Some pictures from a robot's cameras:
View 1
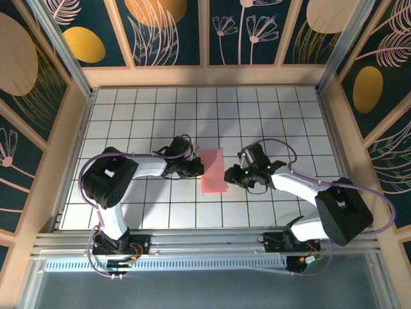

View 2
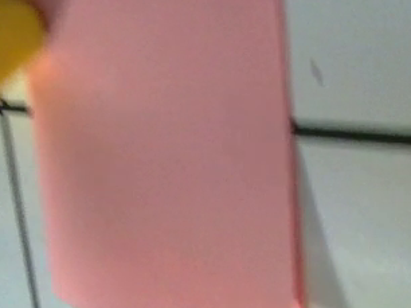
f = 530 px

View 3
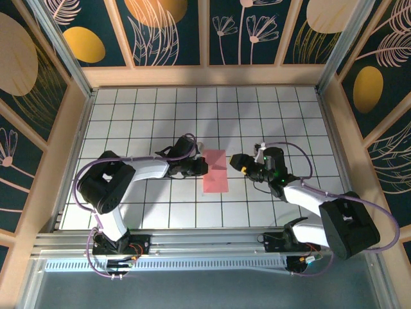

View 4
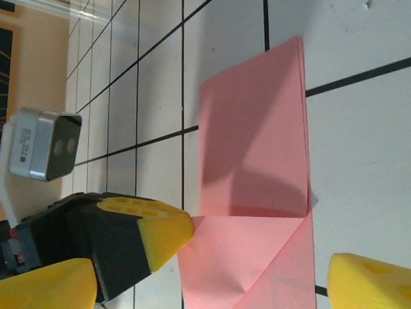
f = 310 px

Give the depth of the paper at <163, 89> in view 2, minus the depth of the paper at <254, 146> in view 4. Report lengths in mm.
-55
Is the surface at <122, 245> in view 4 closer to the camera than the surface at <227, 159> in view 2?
no
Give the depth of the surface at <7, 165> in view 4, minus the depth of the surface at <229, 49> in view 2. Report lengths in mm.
58
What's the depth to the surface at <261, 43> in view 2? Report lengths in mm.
121
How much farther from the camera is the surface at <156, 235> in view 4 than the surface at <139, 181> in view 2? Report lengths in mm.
30
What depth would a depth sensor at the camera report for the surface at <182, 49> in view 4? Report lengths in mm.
279
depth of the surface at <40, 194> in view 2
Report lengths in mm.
191
